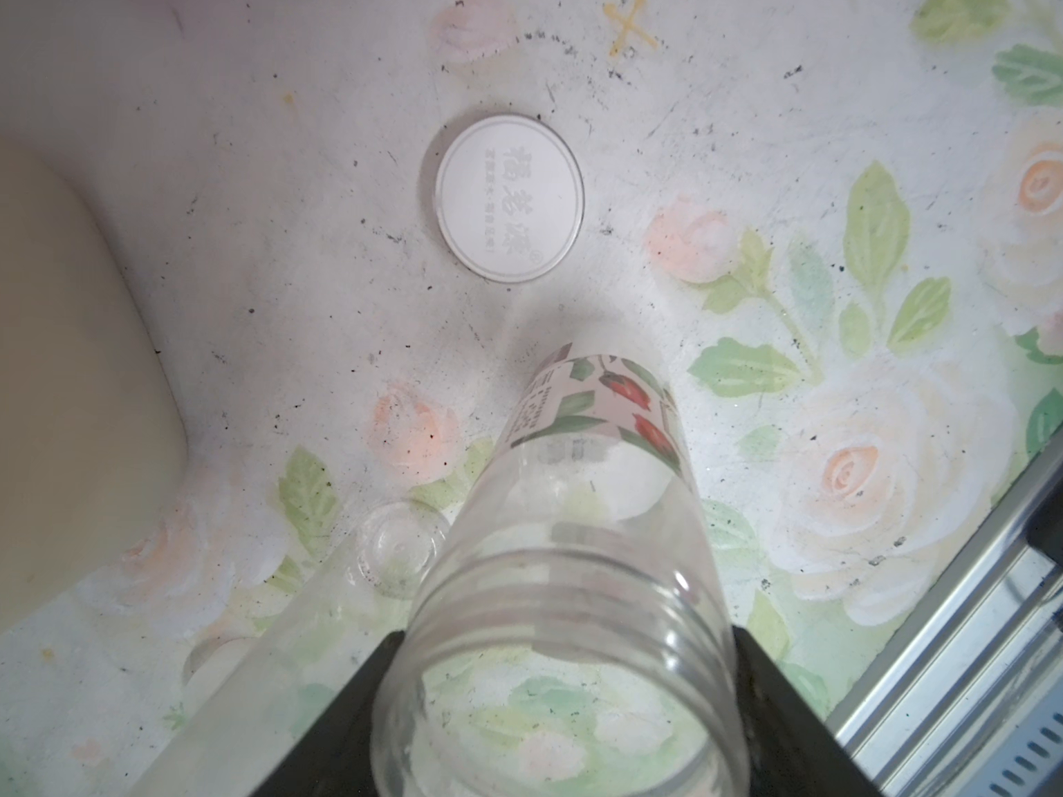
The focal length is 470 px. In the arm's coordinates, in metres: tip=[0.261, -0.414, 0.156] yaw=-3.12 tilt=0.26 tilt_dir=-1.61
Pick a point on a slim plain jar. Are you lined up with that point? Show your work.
Slim plain jar: at (395, 549)
Going straight down, the gripper lands at: (566, 439)
Gap right in the picture ≈ -0.089 m
Gap up in the picture ≈ -0.054 m
Picture right, in the arm's axes = (cos(yaw), sin(yaw)) = (cos(-3.12), sin(-3.12)) = (-1.000, -0.022)
Picture up, in the arm's axes = (-sin(yaw), cos(yaw)) = (0.022, -1.000)
Move = gap right × picture right + gap up × picture up = -0.089 × (-1.000, -0.022) + (-0.054) × (0.022, -1.000) = (0.088, 0.056) m
Target = tip + move = (0.261, -0.414) + (0.088, 0.056) = (0.349, -0.358) m
Length of the move = √(0.088² + 0.056²) = 0.104 m
Lined up (within 0.02 m)? 0.104 ≥ 0.02, so no
